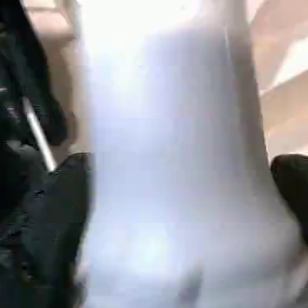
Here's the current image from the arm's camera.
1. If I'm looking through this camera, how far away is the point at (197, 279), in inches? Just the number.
2.4
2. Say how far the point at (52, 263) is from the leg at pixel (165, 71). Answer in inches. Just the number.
1.8
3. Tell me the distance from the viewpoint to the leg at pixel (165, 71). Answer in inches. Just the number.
2.7
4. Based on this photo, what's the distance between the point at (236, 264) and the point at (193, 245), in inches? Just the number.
0.4
